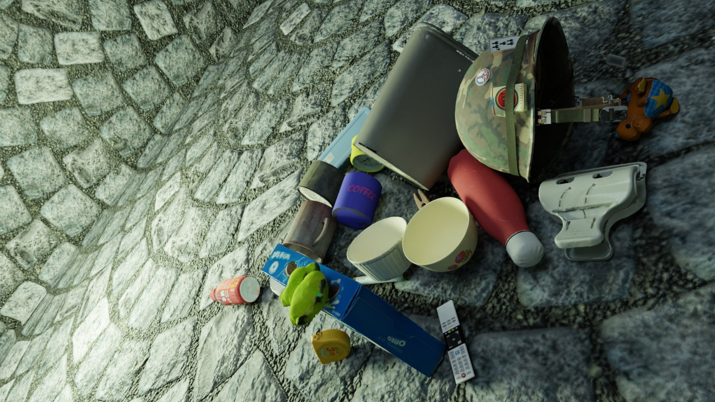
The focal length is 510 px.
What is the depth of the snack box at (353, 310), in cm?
75.9
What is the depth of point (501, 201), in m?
0.727
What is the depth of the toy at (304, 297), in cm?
65.3
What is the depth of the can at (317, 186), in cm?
112.4
